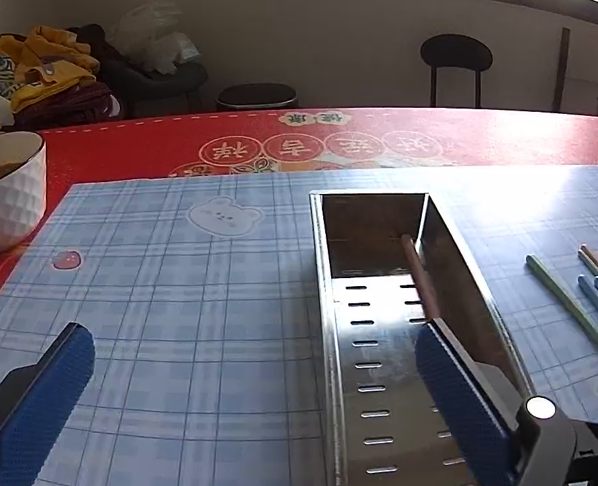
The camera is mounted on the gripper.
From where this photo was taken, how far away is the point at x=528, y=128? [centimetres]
Approximately 53.5cm
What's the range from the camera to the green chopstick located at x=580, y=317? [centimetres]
Approximately 23.2cm
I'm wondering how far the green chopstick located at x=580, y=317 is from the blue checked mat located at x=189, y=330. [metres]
Approximately 0.262m
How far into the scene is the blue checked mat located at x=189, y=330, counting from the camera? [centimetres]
Approximately 23.7cm
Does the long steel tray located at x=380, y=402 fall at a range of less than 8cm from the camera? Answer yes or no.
No
